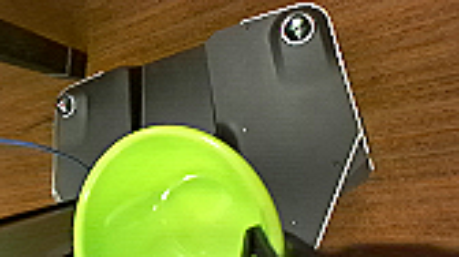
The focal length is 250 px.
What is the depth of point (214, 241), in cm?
15.2
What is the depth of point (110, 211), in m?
0.147
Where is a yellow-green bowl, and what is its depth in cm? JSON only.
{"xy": [170, 198], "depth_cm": 16.7}
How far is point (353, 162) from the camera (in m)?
0.373
